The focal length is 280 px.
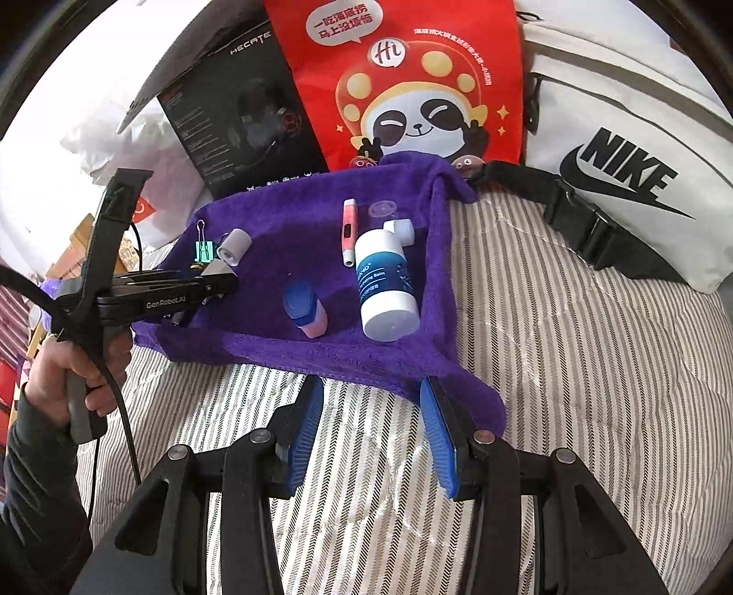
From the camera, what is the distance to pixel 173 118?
0.251 metres

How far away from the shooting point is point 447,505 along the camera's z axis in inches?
4.87

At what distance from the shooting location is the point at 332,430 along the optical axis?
0.165 metres

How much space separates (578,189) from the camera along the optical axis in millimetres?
201

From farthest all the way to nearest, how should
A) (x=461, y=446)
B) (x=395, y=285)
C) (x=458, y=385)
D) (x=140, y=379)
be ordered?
(x=140, y=379) > (x=395, y=285) > (x=458, y=385) > (x=461, y=446)

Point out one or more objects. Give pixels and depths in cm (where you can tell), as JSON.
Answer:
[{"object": "white Nike bag", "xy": [619, 160]}, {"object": "striped bedding", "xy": [549, 343], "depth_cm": 16.1}, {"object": "pink pen", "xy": [348, 234], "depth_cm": 23.8}, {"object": "white bottle", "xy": [385, 288], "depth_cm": 16.8}, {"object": "blue-lidded jar", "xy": [305, 309], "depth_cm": 17.7}]

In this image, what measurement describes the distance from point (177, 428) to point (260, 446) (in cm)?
19.4

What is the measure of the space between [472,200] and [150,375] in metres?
0.390

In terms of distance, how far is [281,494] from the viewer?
63mm

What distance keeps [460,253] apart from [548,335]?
3.88 inches

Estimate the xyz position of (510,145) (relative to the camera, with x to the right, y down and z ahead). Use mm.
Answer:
(148, -177, 236)

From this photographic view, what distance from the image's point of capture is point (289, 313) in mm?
178

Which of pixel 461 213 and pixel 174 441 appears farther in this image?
pixel 461 213

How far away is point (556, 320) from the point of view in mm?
168

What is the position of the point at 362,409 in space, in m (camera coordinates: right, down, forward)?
(-0.006, 0.062, 0.168)

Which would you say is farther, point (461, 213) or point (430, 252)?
point (461, 213)

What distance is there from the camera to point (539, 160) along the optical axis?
228 millimetres

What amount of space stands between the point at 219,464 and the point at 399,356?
9.9 cm
